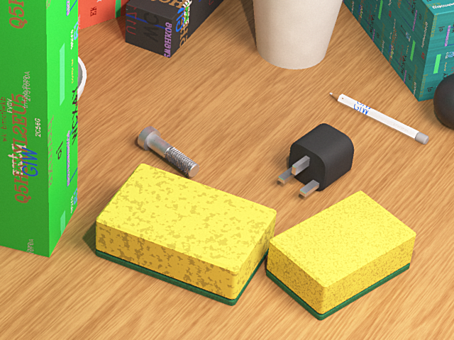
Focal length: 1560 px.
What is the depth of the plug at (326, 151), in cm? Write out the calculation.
Actual size ≈ 5.3 cm
Edges: (294, 176), (347, 136)
Size in pixels = √((347 − 294)² + (176 − 136)²) = 66 px
Distance from the camera = focal length × actual size / size in pixels = 1560 × 5.3 / 66 = 125.3 cm
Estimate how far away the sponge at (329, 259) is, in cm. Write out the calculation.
Actual size ≈ 10.1 cm
Edges: (281, 288), (397, 219)
Size in pixels = √((397 − 281)² + (288 − 219)²) = 135 px
Distance from the camera = focal length × actual size / size in pixels = 1560 × 10.1 / 135 = 116.7 cm
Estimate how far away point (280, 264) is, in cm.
113.6
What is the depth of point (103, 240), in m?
1.147
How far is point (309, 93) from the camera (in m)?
1.331
